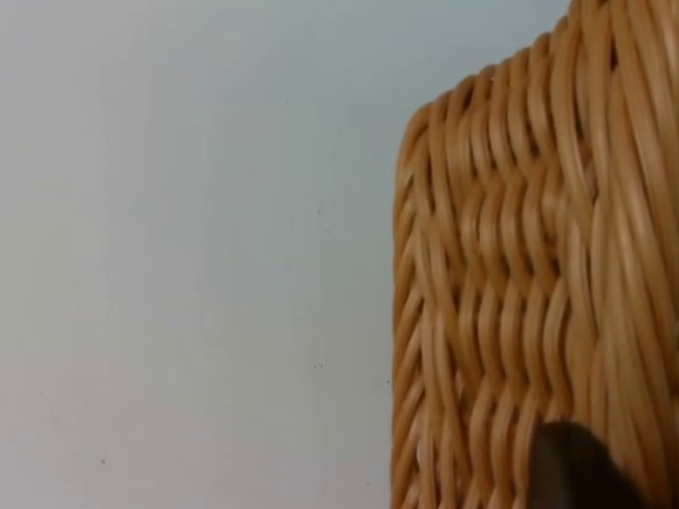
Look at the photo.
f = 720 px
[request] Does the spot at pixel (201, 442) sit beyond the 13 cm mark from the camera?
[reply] yes
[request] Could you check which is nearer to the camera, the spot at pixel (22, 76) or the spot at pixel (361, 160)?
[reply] spot at pixel (22, 76)
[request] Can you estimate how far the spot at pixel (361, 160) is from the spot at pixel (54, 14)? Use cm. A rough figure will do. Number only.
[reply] 13
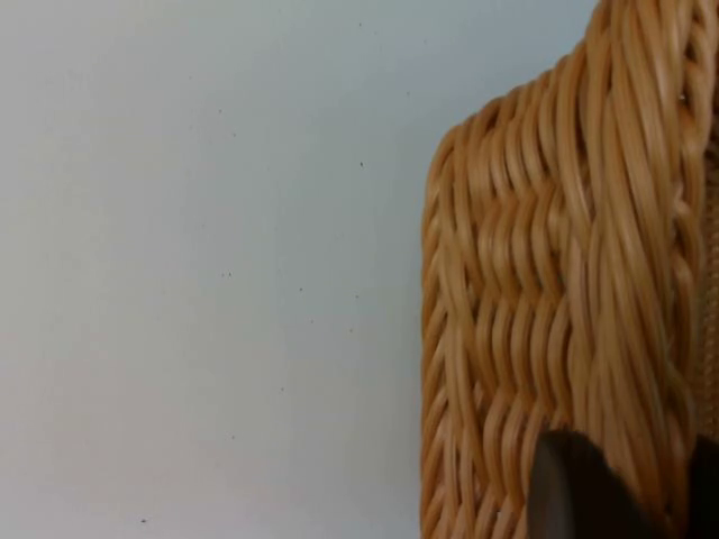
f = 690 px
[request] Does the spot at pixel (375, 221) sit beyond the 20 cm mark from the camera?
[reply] yes
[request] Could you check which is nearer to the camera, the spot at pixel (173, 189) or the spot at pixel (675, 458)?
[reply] spot at pixel (675, 458)
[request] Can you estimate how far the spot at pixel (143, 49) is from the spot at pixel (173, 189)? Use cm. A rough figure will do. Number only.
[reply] 5
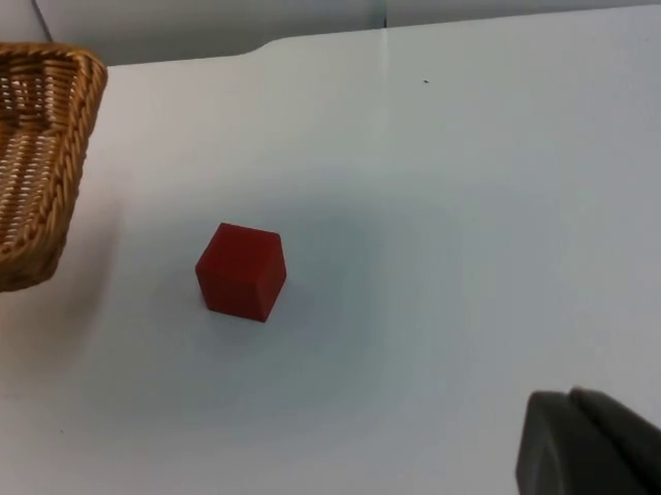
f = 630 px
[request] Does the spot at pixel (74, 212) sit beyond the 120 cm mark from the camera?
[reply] no
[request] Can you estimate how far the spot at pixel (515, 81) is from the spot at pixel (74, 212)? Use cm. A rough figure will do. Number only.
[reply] 46
